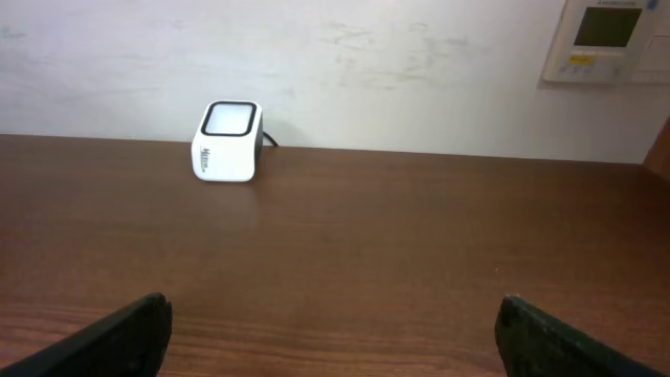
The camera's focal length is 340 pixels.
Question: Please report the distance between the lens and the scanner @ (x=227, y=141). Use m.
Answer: 0.482

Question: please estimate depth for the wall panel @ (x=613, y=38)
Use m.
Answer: 0.504

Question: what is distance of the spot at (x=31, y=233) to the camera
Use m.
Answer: 0.387

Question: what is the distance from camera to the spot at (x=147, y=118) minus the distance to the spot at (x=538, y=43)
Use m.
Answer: 0.088

